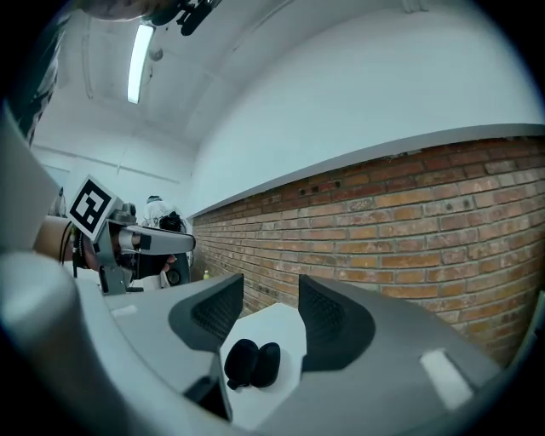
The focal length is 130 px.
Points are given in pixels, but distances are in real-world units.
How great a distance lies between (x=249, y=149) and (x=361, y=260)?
0.968 metres

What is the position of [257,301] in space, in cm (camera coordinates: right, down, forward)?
(-10.1, 59.8, 78.1)

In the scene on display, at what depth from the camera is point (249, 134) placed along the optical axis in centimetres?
93.4

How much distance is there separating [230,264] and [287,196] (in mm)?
796

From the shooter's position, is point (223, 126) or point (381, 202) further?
point (223, 126)

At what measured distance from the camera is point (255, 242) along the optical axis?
902mm

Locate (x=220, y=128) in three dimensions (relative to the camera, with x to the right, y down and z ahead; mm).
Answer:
(-771, -1269, 1624)

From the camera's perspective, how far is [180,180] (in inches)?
91.30

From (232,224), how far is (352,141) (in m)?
1.088

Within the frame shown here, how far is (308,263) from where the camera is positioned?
598 mm

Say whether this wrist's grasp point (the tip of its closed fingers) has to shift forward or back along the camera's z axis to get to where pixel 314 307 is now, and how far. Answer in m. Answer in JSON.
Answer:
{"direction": "back", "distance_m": 0.032}

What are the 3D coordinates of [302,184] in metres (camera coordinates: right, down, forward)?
(0.170, -0.165, 0.698)

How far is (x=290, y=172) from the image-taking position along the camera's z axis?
589 mm

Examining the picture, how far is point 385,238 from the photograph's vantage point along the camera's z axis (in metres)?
0.395

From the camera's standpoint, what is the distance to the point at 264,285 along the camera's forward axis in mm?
765

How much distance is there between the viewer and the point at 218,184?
1203mm

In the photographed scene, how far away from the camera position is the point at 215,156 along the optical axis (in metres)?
1.469

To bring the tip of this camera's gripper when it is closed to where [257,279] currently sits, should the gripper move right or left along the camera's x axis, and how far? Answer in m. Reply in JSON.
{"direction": "left", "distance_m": 0.093}

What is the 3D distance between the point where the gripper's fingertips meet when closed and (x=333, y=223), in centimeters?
52.8

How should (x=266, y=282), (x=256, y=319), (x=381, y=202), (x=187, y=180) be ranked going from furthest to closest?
(x=187, y=180)
(x=266, y=282)
(x=256, y=319)
(x=381, y=202)

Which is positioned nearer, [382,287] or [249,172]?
[382,287]

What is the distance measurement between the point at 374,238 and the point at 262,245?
2.078 feet

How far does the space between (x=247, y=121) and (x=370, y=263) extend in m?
1.356

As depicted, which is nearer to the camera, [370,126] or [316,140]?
[370,126]

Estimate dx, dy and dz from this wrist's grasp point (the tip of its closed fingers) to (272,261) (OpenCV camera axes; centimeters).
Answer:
(0.5, 24.1, 65.4)

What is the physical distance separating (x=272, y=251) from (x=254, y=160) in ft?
1.981

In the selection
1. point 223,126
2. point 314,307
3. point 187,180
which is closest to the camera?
point 314,307
